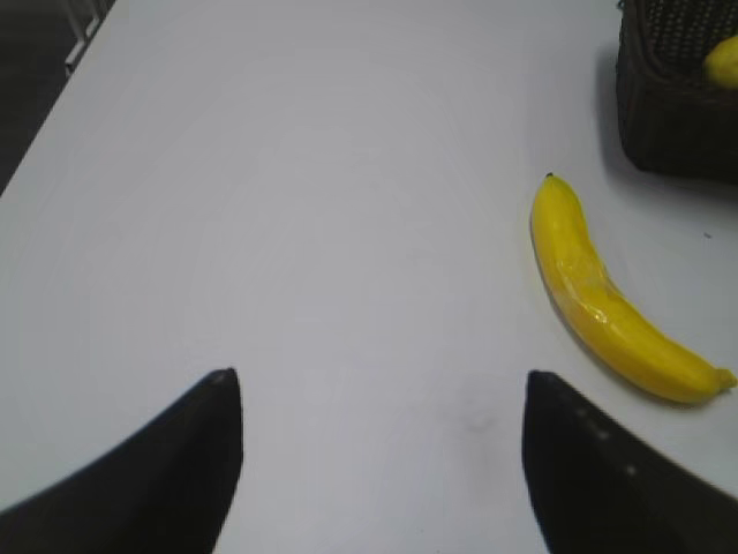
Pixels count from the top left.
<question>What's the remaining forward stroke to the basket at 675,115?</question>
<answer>32.4 centimeters.</answer>
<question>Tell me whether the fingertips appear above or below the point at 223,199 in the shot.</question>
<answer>Below.</answer>
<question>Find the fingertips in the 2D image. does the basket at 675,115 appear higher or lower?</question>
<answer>Higher.</answer>
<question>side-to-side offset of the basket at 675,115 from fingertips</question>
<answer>Right: 21.5 centimeters.</answer>
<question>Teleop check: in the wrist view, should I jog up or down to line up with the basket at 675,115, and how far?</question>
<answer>Up: 2.6 centimeters.</answer>
